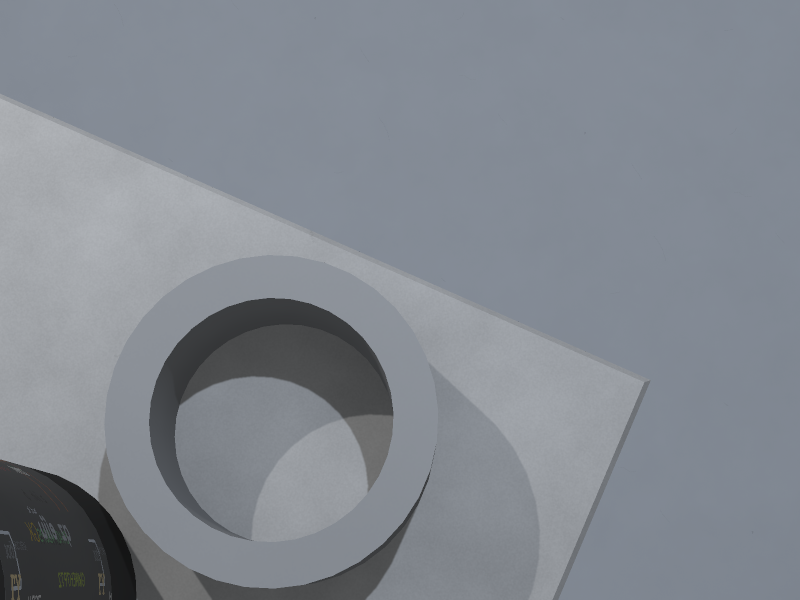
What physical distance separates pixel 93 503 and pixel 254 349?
0.07 metres

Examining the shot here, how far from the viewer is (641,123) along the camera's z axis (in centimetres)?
115.6

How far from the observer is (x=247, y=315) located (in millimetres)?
463

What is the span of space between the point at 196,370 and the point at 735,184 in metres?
0.75

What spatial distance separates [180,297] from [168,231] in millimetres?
60

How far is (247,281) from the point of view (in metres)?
0.44

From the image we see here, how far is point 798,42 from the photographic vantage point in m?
1.17

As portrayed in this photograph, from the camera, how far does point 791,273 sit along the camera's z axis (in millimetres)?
1131

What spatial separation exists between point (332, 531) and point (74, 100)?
0.81 meters

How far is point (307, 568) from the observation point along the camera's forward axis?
0.43 m

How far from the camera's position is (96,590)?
41.3 centimetres

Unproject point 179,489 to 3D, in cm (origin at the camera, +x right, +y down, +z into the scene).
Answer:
(-7.2, 6.2, 45.5)

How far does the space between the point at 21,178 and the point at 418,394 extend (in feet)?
0.56

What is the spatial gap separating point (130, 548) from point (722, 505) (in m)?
0.71

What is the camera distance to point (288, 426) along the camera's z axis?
483 mm

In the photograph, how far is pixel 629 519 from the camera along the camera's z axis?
109.4 centimetres

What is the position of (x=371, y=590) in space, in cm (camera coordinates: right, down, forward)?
(-1.0, 9.8, 47.2)

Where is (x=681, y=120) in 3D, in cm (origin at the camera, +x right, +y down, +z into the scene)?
(23.2, -14.8, 115.6)
